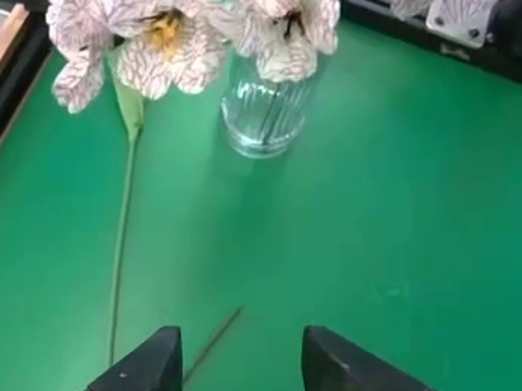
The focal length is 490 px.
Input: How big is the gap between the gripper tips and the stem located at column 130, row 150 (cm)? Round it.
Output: From the fingertips, the distance to the stem located at column 130, row 150 comes to 29 cm.
